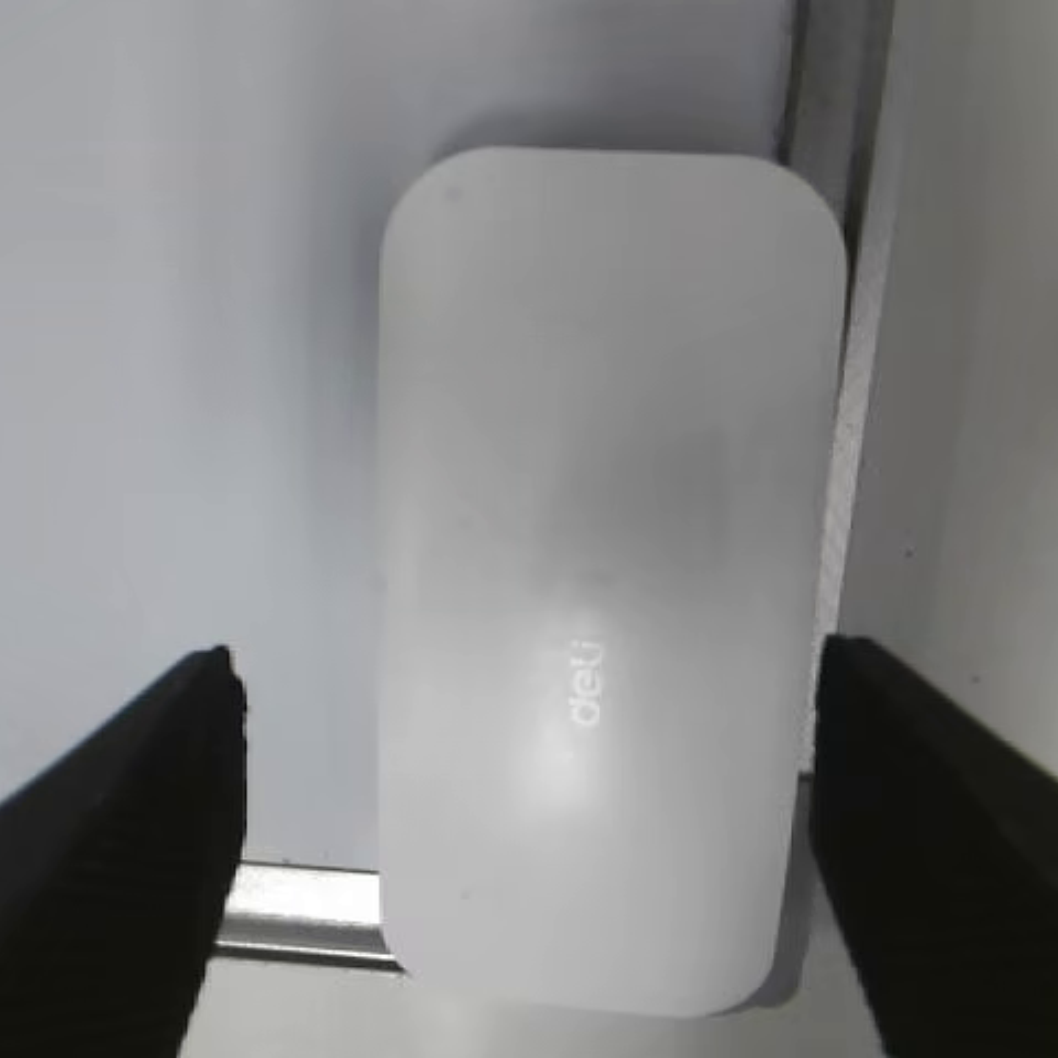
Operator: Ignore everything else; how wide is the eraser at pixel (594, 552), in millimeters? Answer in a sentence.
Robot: Width-wise, the eraser at pixel (594, 552) comes in at 61 mm.
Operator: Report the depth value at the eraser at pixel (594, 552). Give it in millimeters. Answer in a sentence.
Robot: The photo places the eraser at pixel (594, 552) at a depth of 149 mm.
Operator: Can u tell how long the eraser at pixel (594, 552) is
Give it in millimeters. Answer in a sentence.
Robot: The physical length of the eraser at pixel (594, 552) comes to roughly 125 mm.
